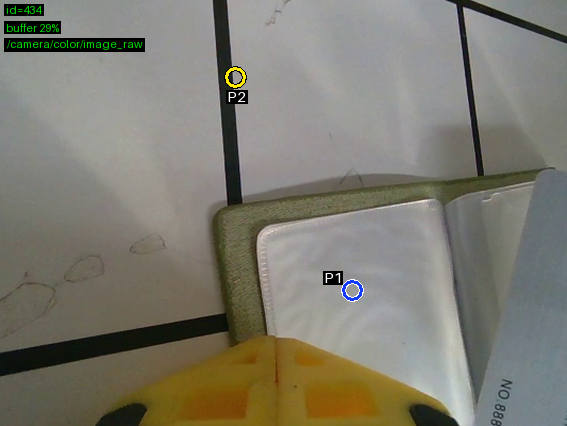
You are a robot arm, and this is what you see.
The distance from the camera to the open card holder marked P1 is 0.109 m.
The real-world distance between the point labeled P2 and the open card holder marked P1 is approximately 0.061 m.
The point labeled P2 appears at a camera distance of 0.101 m.
